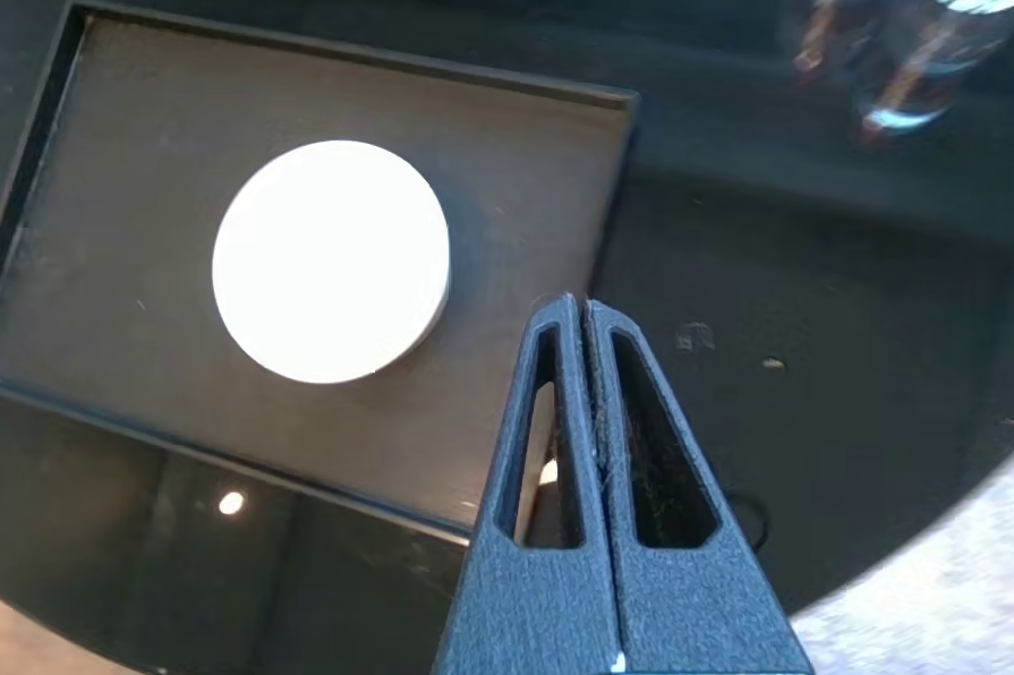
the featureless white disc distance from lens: 15.0 inches
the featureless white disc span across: 5.1 inches
